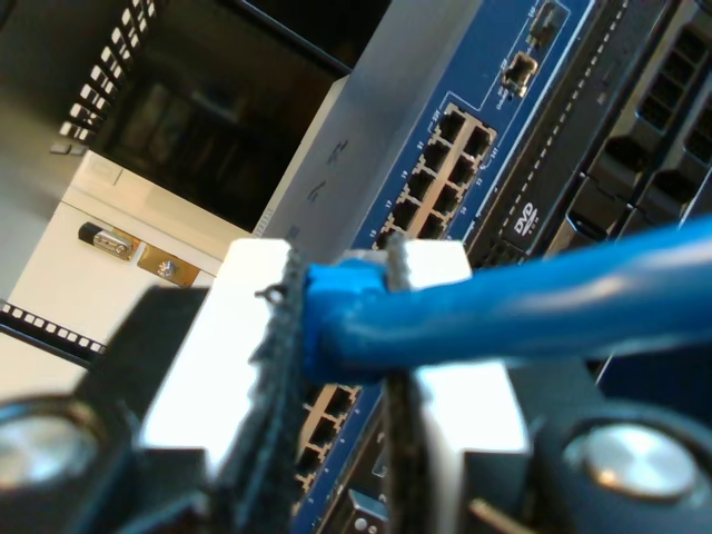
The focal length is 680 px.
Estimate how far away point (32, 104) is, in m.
0.341
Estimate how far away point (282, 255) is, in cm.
10.1
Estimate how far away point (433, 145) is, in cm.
28.7
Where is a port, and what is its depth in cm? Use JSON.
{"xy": [517, 75], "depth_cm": 29.1}
